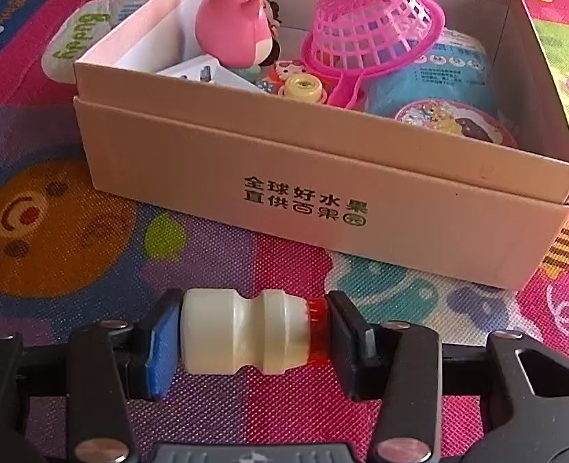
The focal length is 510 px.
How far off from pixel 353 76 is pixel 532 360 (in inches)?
7.75

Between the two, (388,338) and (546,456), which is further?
(388,338)

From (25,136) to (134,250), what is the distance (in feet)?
0.367

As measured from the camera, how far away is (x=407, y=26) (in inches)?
9.45

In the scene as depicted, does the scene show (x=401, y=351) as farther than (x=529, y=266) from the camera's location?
No

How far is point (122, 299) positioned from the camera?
0.194 metres

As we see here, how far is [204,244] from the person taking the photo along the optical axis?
0.707ft

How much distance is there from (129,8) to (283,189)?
269 millimetres

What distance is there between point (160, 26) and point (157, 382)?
207mm

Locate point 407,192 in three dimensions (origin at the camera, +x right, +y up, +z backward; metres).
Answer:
(0.045, 0.014, -0.182)

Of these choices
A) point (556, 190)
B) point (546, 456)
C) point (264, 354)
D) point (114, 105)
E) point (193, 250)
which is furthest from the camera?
point (193, 250)

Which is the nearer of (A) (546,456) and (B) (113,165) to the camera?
(A) (546,456)

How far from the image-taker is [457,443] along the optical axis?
6.19 inches

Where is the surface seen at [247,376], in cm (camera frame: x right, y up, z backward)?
(-1.3, -5.2, -17.7)

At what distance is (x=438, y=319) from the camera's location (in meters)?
0.197

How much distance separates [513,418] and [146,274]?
165 mm

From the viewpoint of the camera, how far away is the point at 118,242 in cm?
21.3

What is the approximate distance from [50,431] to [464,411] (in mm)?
142

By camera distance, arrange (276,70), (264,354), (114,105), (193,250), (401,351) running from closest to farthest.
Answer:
(401,351), (264,354), (114,105), (193,250), (276,70)

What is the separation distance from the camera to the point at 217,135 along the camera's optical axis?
0.610ft

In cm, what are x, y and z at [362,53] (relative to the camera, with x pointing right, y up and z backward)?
(4.1, 8.9, -24.7)

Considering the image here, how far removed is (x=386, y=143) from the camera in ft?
0.566

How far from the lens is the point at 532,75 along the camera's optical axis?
0.228 m
